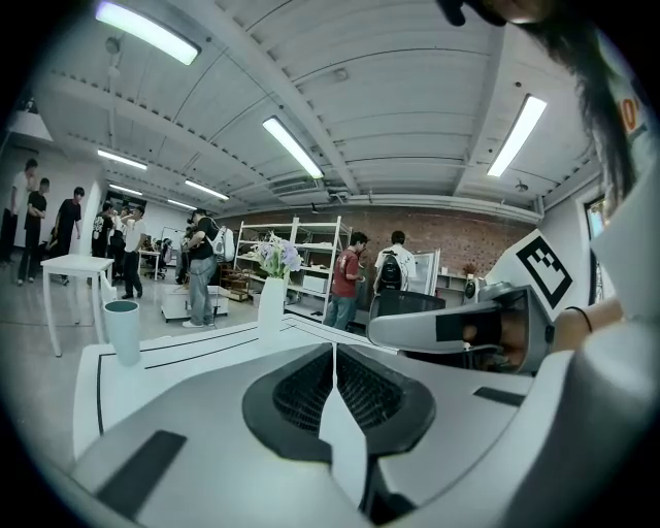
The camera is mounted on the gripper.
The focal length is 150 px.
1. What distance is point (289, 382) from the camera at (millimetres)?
78 millimetres
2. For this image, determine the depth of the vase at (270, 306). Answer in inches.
15.5 inches
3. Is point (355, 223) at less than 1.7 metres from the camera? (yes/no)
no
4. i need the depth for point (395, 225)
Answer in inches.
112.5 inches
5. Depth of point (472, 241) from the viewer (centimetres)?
223.4 centimetres
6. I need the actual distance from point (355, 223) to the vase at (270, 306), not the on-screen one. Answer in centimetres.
304.4 centimetres
